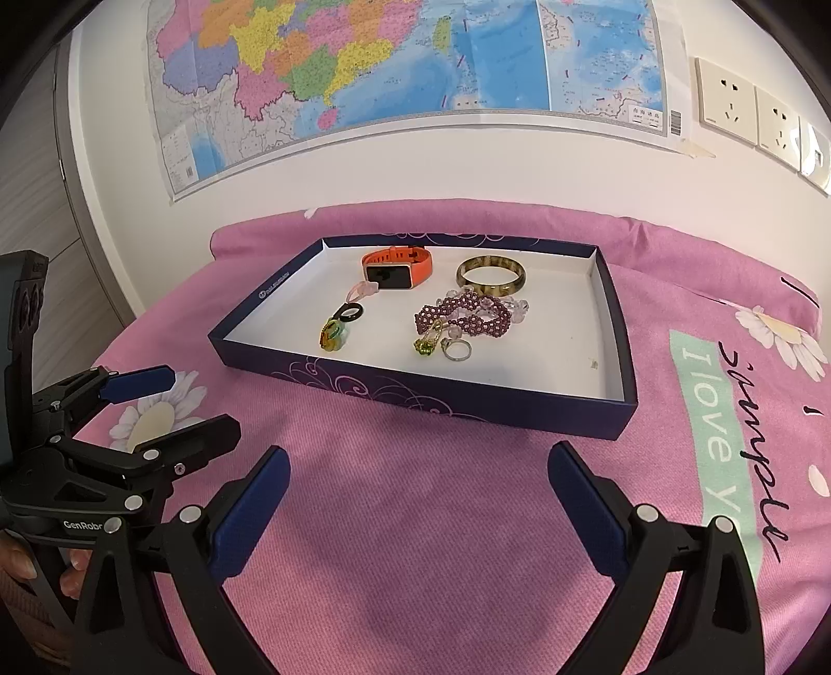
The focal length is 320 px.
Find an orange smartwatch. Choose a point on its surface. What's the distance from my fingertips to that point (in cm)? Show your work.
Where the fingertips would meet: at (419, 446), depth ≈ 12.9 cm
Orange smartwatch: at (396, 266), depth ≈ 26.6 cm
Ahead = object depth - fingertip depth = 26.6 - 12.9 = 13.7 cm
Right of the fingertips ≈ -1.9 cm
Down from the fingertips ≈ -11.7 cm
Distance = √(ahead² + right² + down²) = √(13.7² + (-1.9)² + (-11.7)²) = 18.1 cm
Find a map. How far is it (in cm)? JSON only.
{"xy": [226, 120], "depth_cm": 35.6}
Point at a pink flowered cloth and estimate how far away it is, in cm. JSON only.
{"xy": [419, 544], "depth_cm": 12.5}
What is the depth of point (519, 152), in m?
0.29
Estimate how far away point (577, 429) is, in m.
0.15
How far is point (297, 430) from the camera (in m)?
0.18
